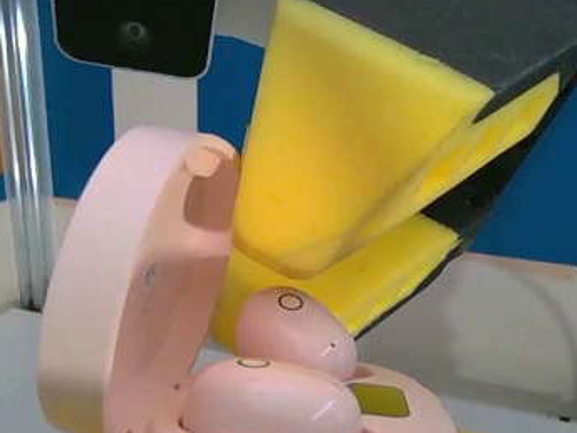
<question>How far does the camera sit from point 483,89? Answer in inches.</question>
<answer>3.7 inches</answer>
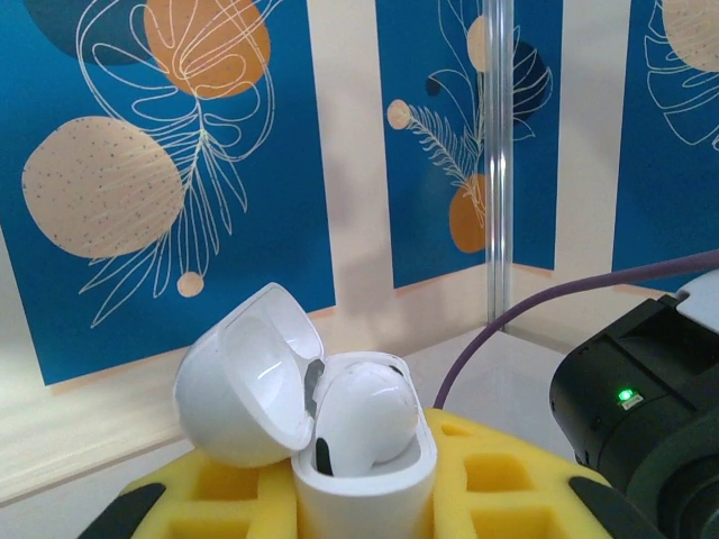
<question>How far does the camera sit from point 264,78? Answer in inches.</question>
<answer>24.7 inches</answer>
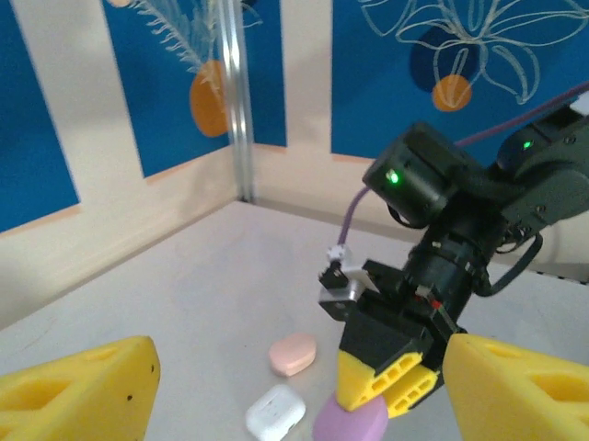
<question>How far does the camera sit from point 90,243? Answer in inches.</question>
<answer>24.3 inches</answer>
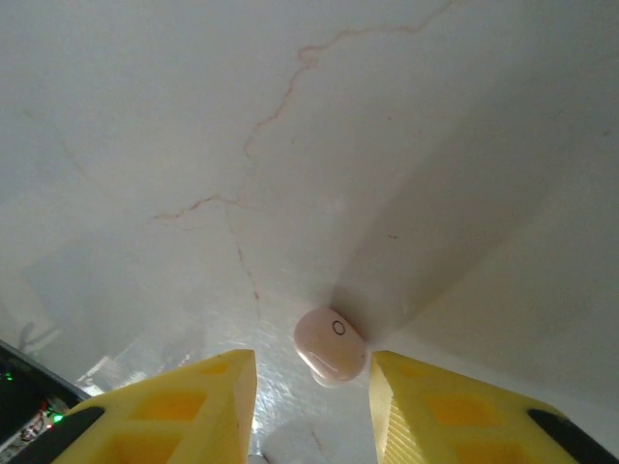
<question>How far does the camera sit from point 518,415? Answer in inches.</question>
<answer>2.4 inches</answer>
